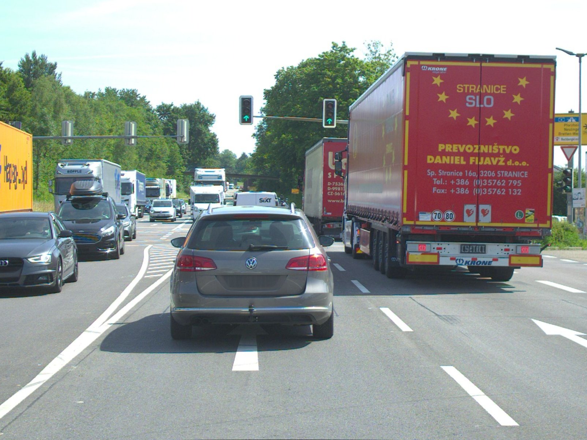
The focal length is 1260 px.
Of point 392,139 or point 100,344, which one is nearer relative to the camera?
point 100,344

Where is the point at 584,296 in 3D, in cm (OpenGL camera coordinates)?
(474, -124, -2051)

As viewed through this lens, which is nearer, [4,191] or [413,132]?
[413,132]

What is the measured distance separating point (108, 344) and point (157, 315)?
3367 mm

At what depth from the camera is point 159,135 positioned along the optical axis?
2734 inches

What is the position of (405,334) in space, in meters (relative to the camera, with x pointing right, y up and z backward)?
(1.28, -1.30, -14.36)

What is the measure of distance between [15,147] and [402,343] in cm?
2689

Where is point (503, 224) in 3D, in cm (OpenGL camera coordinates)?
(349, -7, -2094)

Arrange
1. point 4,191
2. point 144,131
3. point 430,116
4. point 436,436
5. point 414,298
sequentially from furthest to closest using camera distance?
1. point 144,131
2. point 4,191
3. point 430,116
4. point 414,298
5. point 436,436

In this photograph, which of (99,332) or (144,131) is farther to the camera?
(144,131)

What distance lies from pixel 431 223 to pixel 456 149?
4.26 feet

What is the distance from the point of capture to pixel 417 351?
1283 centimetres

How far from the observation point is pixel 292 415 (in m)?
9.12

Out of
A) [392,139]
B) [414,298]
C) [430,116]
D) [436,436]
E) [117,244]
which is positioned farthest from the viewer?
[117,244]

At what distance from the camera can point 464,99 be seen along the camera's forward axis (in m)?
20.9

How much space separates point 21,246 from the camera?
70.5ft

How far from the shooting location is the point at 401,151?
23.4 m

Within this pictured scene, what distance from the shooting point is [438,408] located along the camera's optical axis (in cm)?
928

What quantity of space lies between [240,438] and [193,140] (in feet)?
202

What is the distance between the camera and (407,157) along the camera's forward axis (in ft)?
69.3

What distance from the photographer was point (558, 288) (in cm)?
2242

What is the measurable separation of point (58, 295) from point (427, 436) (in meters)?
13.7

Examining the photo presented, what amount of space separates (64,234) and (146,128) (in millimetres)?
46977
